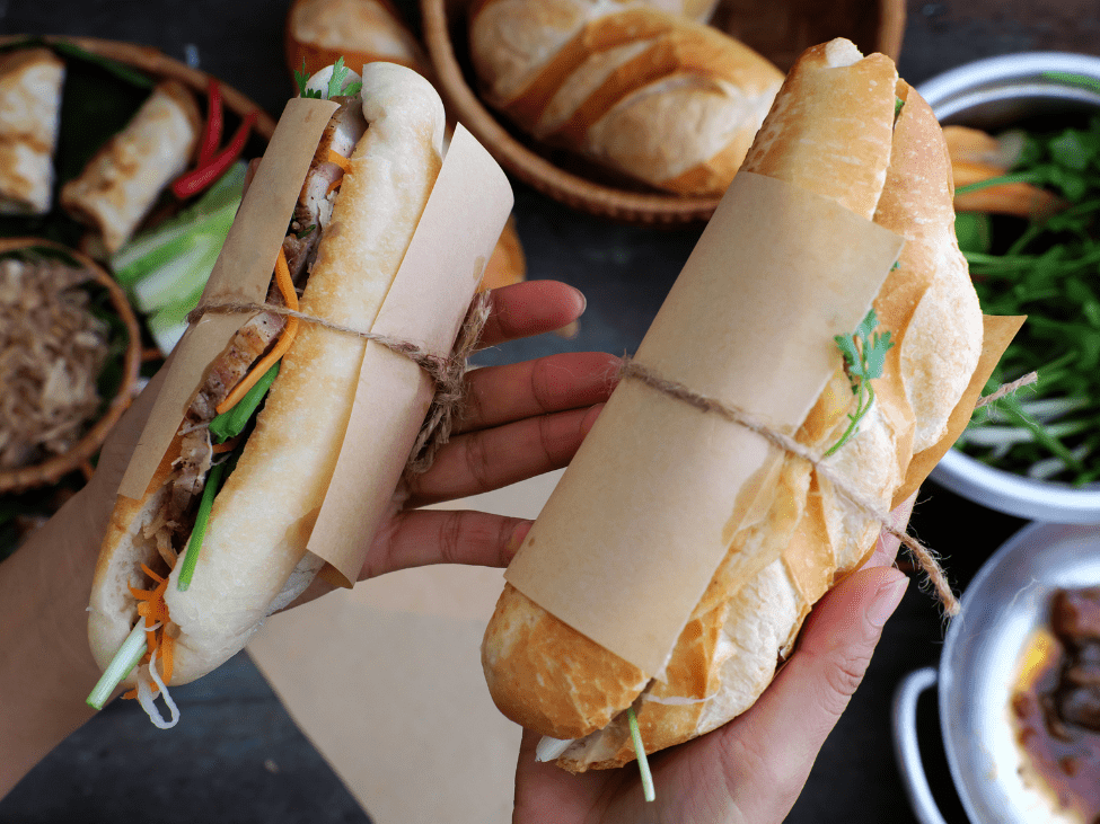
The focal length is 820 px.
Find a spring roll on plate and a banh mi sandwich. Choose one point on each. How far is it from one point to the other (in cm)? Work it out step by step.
Spring roll on plate: at (135, 166), depth ≈ 37.7 cm
Banh mi sandwich: at (803, 519), depth ≈ 22.0 cm
Gap across the image ≈ 29.7 cm
Depth gap = 37.7 - 22.0 = 15.7 cm
Total distance = √(gap across the image² + depth gap²) = √(29.7² + 15.7²) = 33.6 cm
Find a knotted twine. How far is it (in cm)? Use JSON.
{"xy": [816, 461], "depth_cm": 20.7}
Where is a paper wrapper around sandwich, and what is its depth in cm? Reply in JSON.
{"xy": [688, 453], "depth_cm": 20.5}
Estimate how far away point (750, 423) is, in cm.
20.2
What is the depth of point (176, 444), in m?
0.241
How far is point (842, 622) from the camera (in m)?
0.224
